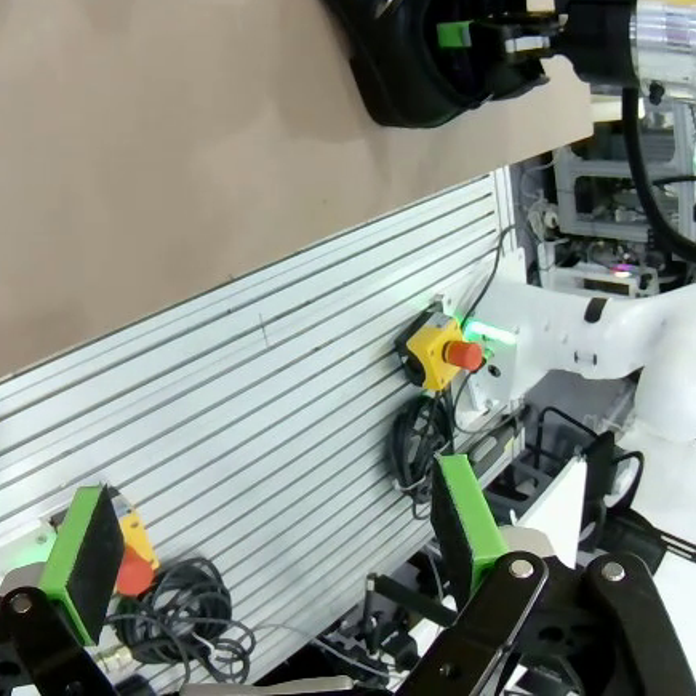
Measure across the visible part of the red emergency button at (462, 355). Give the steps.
True span ≈ 5.3 cm
Endpoints: (443, 353), (483, 358)
Span in pixels = sqrt((483 - 443)^2 + (358 - 353)^2) = 40 px
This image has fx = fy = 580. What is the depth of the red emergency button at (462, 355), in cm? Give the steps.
Distance = focal length * true span / span in pixels = 580 * 5.3 / 40 = 76.8 cm
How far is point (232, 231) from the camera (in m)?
0.425
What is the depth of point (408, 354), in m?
0.773
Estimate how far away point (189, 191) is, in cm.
39.7
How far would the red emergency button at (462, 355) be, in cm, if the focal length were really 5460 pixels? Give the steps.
Distance = focal length * true span / span in pixels = 5460 * 5.3 / 40 = 723.5 cm
